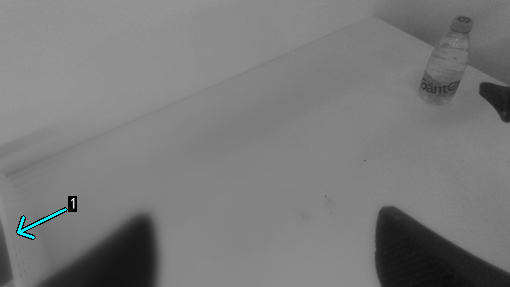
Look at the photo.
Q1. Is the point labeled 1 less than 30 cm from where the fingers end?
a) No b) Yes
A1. a

